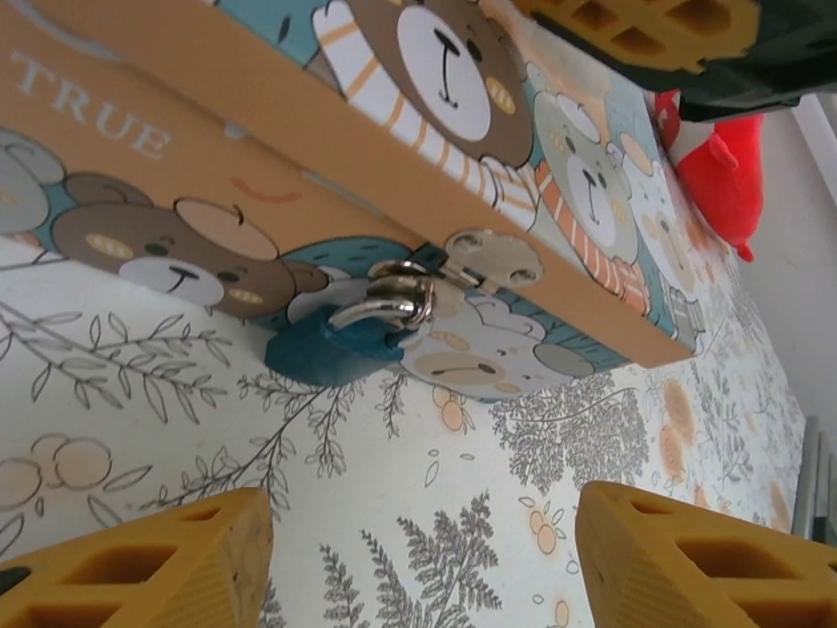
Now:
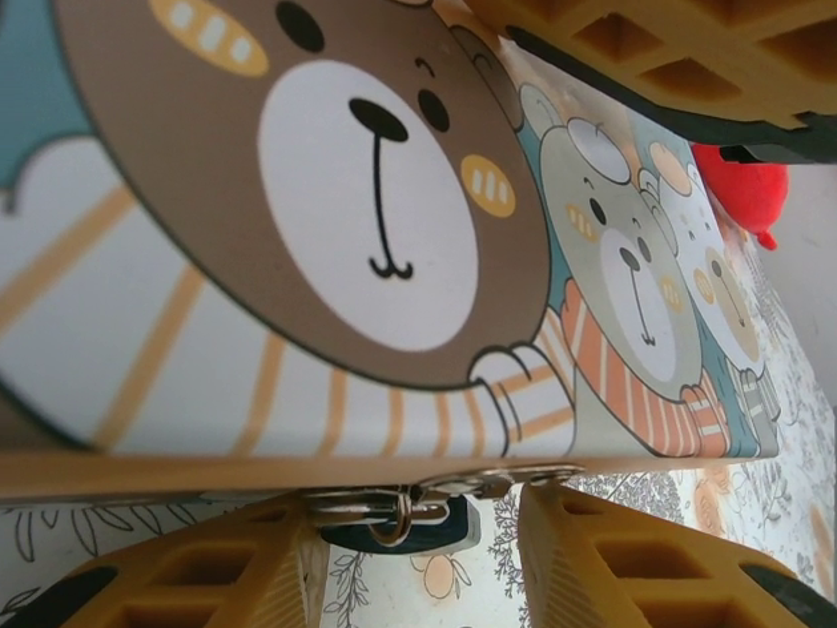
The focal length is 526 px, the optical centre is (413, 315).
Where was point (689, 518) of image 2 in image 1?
[654, 449]
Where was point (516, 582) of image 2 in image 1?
[509, 440]
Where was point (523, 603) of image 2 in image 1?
[513, 456]
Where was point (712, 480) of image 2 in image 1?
[677, 430]
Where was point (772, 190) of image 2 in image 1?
[749, 205]
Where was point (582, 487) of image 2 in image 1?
[563, 395]
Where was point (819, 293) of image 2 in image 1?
[795, 309]
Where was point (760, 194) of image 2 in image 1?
[738, 208]
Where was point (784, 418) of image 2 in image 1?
[752, 406]
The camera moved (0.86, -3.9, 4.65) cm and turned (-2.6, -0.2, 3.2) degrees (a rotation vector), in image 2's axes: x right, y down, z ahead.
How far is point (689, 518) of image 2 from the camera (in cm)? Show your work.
Match in image 1: (654, 449)
Lens distortion: small
With the camera's turn undone = (654, 449) rotated by (2.6, 0.2, -3.2) degrees = (660, 411)
Shift in y = 411 - 518 = -107 px
Pixels from centre = 411 - 315 = 96 px
Depth = (focal length * move down - pixels from centre * move ahead) / shift = (526 * (-3.9) - 96 * 4.65) / (-107) = (-2051.4 - 446.4) / (-107) = -2497.8 / (-107) = 23.3 cm
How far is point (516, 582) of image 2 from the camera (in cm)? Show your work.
Match in image 1: (509, 440)
Lens distortion: small
With the camera's turn undone = (509, 440) rotated by (2.6, 0.2, -3.2) degrees = (516, 410)
Shift in y = 410 - 582 = -172 px
Pixels from centre = 410 - 315 = 95 px
Depth = (focal length * move down - pixels from centre * move ahead) / shift = (526 * (-3.9) - 95 * 4.65) / (-172) = (-2051.4 - 441.75) / (-172) = -2493.15 / (-172) = 14.5 cm
